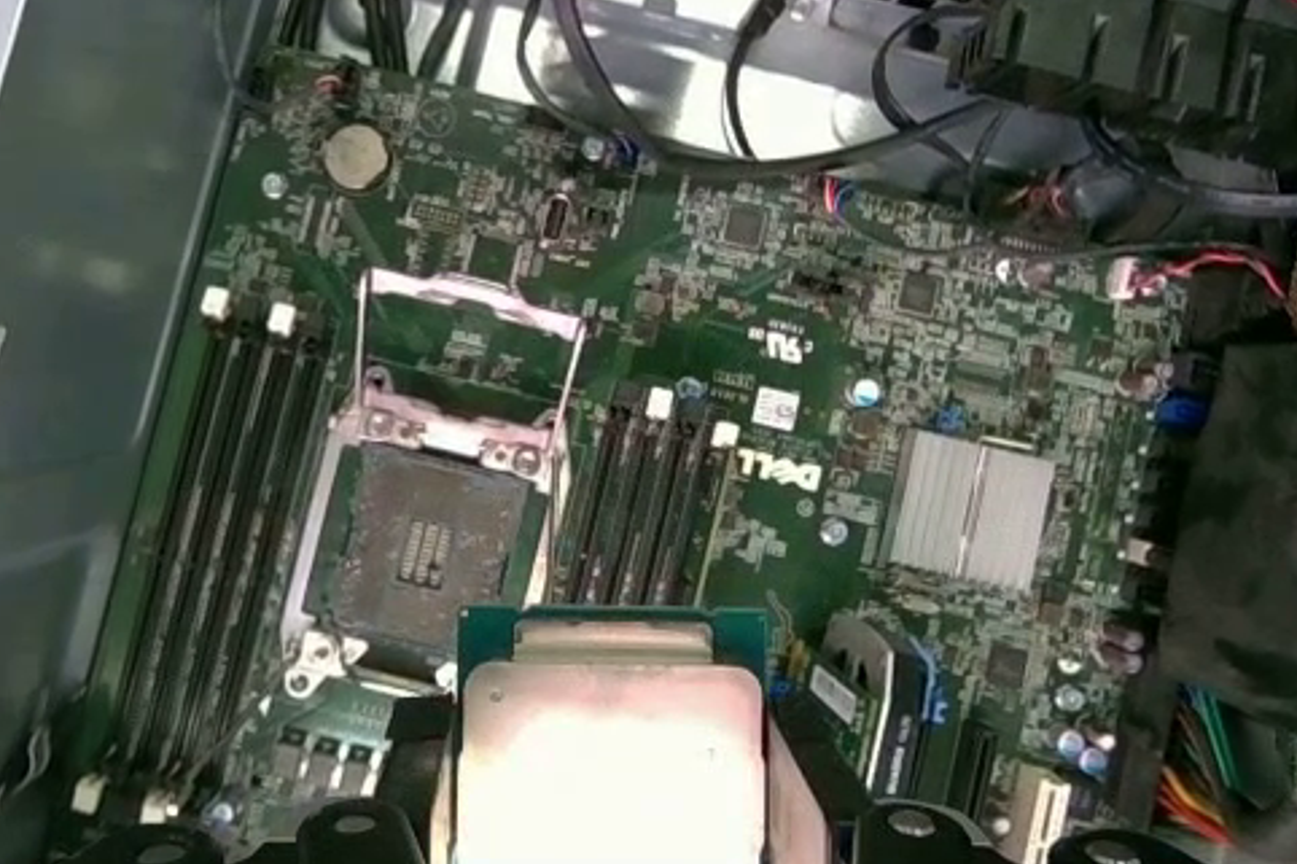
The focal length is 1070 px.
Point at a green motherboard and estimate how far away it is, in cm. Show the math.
Pixel: (803, 364)
Opposite edges: (161, 419), (1095, 642)
Size in the image = √((1095 − 161)² + (642 − 419)²) = 960 px
Actual size ≈ 29.6 cm
Distance = focal length × actual size / size in the image = 1070 × 29.6 / 960 = 33.0 cm
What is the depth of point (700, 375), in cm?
33.3
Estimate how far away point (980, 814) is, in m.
0.32
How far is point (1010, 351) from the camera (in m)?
0.33
